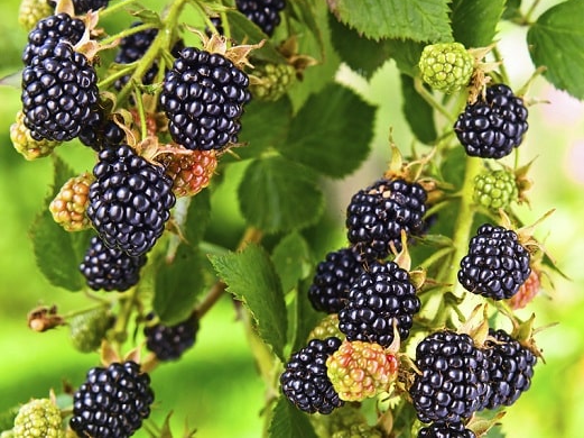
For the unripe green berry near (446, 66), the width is twelve millimetres.
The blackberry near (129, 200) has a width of twenty-one millimetres.
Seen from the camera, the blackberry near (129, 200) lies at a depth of three hundred five millimetres.
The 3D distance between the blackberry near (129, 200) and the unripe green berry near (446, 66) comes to eighty-seven millimetres.
